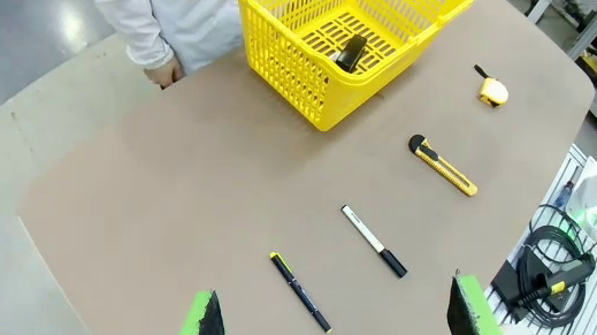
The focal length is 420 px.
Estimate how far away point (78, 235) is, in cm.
53.0
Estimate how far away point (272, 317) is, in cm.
53.2
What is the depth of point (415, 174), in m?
0.673
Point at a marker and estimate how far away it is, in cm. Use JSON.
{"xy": [381, 250], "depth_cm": 59.5}
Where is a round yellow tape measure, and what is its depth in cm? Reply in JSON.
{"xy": [494, 92], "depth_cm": 76.6}
